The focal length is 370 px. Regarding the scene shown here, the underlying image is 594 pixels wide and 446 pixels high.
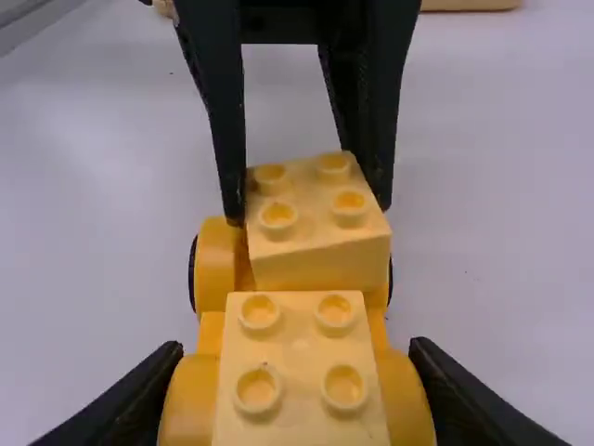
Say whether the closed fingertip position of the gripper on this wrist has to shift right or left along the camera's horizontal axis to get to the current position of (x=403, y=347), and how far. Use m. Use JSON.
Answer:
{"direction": "right", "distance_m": 0.034}

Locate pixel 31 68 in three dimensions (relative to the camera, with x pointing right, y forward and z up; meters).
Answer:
(-0.218, 0.294, 0.130)

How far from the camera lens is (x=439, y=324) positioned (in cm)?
12.4

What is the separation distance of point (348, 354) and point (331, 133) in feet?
0.524

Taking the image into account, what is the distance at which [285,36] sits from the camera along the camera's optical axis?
0.136m

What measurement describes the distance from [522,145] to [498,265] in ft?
0.301

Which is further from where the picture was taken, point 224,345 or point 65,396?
point 65,396

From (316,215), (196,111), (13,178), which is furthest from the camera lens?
(196,111)

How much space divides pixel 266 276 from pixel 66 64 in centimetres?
31.6

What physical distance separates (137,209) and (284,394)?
5.23 inches

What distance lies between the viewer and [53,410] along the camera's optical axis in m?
0.109

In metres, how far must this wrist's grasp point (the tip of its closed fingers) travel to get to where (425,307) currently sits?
0.057

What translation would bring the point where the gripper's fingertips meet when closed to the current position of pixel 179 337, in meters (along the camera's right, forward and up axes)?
(-0.041, 0.029, -0.003)

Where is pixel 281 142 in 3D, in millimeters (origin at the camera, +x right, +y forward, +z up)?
(-9, 205, 48)

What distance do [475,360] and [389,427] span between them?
6.5cm

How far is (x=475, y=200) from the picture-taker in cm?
16.7

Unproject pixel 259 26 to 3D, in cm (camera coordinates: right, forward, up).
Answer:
(-1.4, 13.0, 7.2)

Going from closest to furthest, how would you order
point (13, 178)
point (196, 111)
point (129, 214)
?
point (129, 214) → point (13, 178) → point (196, 111)

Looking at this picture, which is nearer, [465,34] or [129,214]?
[129,214]

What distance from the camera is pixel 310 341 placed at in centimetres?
7.4

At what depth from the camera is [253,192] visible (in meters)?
0.098

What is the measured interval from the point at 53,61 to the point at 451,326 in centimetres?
35.8

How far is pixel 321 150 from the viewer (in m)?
0.199

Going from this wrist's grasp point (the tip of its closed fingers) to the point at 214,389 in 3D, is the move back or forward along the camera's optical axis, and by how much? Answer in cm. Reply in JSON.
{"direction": "back", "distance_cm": 2.6}

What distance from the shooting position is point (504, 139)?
7.90 inches

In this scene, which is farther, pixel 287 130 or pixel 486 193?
pixel 287 130

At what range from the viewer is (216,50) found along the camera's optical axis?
79 mm
